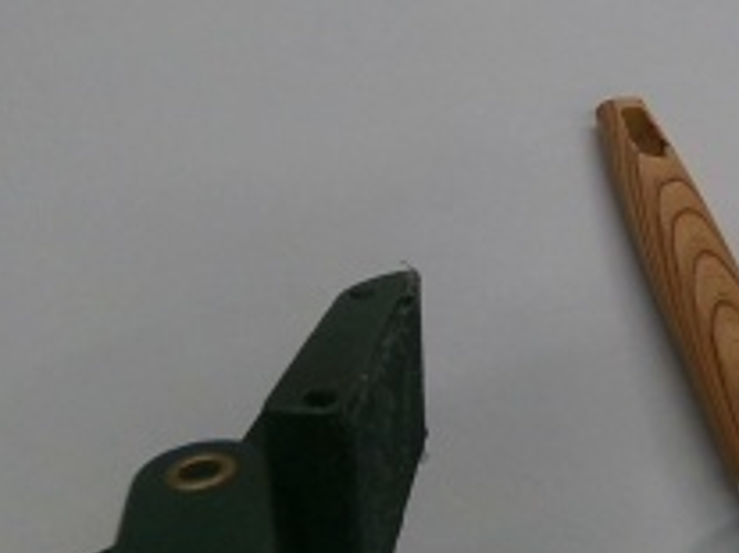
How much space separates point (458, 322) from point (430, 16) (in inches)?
4.54

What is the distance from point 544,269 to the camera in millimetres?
192

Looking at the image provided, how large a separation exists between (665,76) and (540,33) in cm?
4.3

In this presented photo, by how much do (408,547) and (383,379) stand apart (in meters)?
0.084

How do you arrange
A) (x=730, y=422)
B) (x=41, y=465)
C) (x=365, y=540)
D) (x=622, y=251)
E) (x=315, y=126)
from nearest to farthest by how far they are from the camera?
(x=365, y=540), (x=730, y=422), (x=41, y=465), (x=622, y=251), (x=315, y=126)

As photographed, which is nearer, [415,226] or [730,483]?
[730,483]

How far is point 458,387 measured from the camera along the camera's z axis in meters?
0.174

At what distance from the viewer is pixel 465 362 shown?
17.8 centimetres

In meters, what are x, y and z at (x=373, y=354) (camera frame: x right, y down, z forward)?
(0.001, 0.008, 0.082)

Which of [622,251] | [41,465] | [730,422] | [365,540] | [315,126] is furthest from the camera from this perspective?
[315,126]

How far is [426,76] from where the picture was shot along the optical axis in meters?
0.234

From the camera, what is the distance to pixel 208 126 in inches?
8.79

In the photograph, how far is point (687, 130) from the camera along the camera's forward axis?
0.720 ft

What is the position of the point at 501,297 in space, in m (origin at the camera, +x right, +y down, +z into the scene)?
(0.033, 0.005, 0.188)

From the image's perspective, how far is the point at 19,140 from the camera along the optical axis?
0.222 m

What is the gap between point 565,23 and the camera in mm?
248

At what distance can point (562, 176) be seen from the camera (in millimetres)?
210

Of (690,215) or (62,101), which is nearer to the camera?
(690,215)

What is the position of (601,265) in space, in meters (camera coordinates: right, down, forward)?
(0.060, -0.003, 0.192)

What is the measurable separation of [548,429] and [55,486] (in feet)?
0.328

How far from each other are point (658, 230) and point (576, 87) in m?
0.070

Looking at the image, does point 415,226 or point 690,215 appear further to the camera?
point 415,226

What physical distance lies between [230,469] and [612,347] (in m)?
0.127
